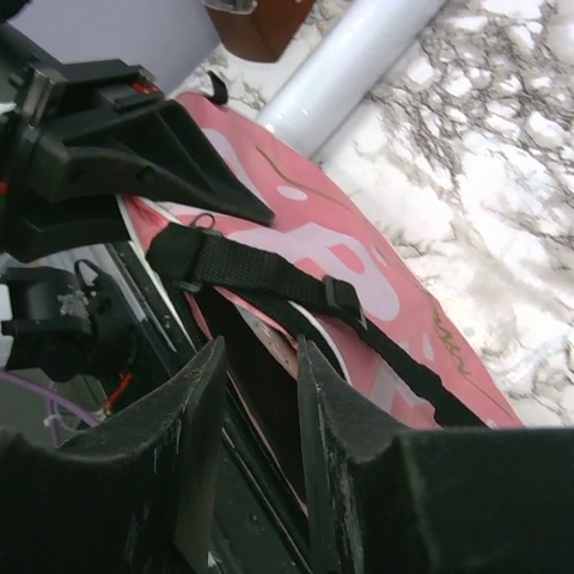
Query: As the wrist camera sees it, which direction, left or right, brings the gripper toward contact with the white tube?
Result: right
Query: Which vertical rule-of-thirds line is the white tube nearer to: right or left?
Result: right
